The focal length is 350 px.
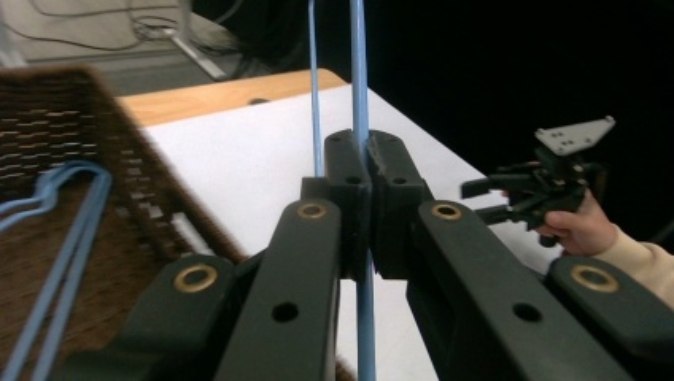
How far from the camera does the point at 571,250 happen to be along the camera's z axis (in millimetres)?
441

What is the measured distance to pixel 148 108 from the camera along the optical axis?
49.4cm

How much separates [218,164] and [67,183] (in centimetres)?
15.4

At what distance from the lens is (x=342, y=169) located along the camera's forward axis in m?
0.098

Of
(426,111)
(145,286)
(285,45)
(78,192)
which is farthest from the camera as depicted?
(285,45)

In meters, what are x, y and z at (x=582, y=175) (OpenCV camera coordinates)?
(0.284, -0.018, 0.396)

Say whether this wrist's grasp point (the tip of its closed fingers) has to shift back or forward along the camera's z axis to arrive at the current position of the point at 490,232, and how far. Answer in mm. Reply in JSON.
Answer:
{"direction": "back", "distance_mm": 35}

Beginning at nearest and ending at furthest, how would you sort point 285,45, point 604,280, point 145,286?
1. point 604,280
2. point 145,286
3. point 285,45

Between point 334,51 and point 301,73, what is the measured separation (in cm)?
93.6

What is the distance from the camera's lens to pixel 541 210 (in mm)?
397

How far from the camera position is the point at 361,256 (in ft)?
0.312

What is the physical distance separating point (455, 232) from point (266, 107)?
1.740 ft

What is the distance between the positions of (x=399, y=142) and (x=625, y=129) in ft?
3.633

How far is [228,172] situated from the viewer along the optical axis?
430mm

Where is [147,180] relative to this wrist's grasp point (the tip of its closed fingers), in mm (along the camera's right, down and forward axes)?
(-159, -4, 172)

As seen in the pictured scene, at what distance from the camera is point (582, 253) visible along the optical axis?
43.3cm

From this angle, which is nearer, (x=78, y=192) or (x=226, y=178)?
(x=78, y=192)

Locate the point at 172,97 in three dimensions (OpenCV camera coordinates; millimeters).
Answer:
(-254, -144, 530)

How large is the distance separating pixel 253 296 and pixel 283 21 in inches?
72.78

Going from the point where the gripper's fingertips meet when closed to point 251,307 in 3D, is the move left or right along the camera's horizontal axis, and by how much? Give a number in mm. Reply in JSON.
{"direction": "left", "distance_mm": 18}

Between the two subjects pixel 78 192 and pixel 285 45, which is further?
pixel 285 45

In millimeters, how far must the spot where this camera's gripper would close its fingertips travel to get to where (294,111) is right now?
497

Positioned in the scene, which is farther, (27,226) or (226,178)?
(226,178)

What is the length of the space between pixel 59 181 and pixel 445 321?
37.0 cm

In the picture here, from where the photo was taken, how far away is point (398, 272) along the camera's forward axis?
92 millimetres

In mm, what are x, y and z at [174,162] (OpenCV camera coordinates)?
(-195, -34, 411)

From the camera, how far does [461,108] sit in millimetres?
1186
